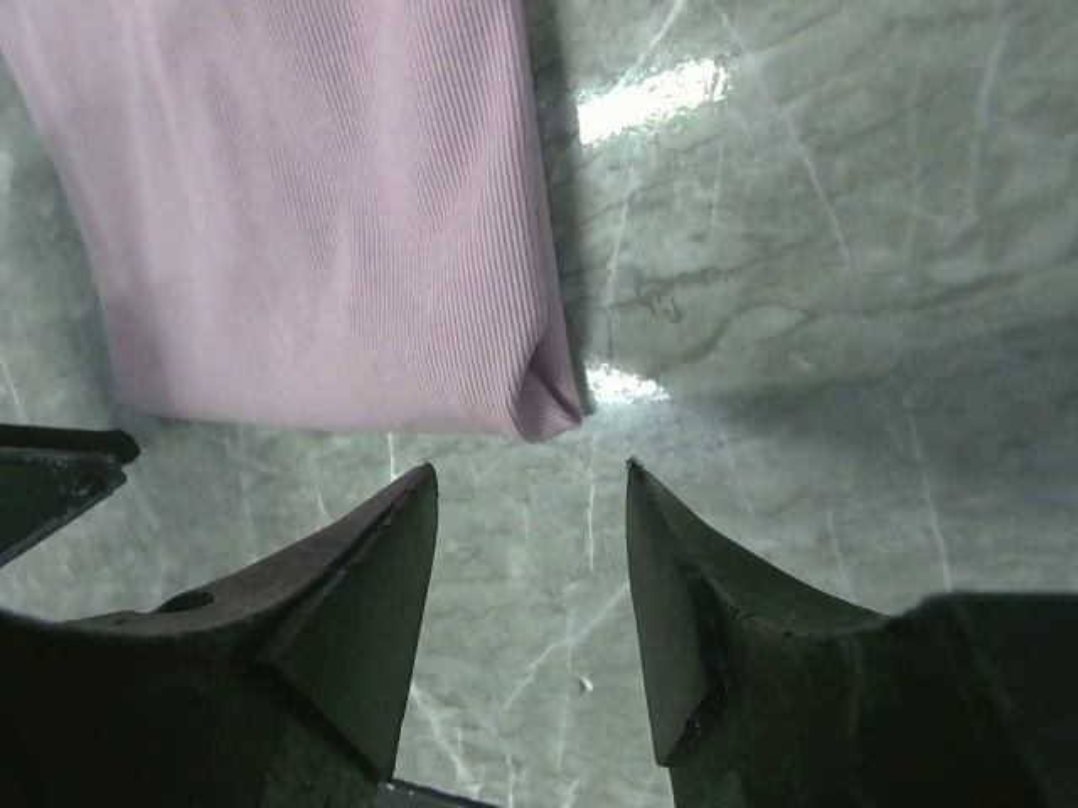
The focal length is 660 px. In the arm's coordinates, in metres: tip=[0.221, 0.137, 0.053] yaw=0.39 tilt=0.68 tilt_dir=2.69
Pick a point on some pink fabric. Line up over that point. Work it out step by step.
Pink fabric: pixel (300, 180)
Spot straight below the gripper: (608, 414)
Gap right in the picture ≈ -0.093 m
Gap up in the picture ≈ 0.060 m
Picture right, in the arm's axes = (cos(yaw), sin(yaw)) = (cos(0.39), sin(0.39)) = (0.925, 0.380)
Picture up, in the arm's axes = (-sin(yaw), cos(yaw)) = (-0.380, 0.925)
Move = gap right * picture right + gap up * picture up = -0.093 * (0.925, 0.380) + 0.060 * (-0.380, 0.925) = (-0.109, 0.020) m
Goal = tip + move = (0.221, 0.137) + (-0.109, 0.020) = (0.112, 0.157) m
Length of the move = sqrt((-0.109)^2 + 0.020^2) = 0.111 m
Already lined up (within 0.02 m)? 0.111 >= 0.02, so no
